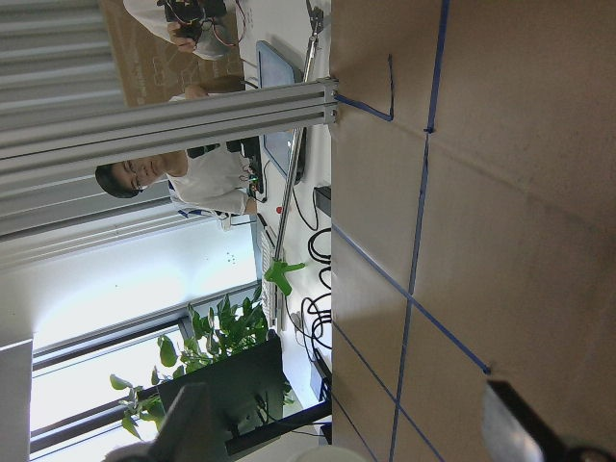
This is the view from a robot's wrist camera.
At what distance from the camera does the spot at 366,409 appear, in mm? The camera is 925 mm from the spot at 366,409.
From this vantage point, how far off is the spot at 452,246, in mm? It's roughly 534 mm from the lens.
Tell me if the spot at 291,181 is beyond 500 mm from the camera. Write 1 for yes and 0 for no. 1
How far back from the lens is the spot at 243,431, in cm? Roughly 124.5 cm.
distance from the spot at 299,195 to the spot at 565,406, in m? Roughly 0.783 m.
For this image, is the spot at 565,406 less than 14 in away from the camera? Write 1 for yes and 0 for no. 0
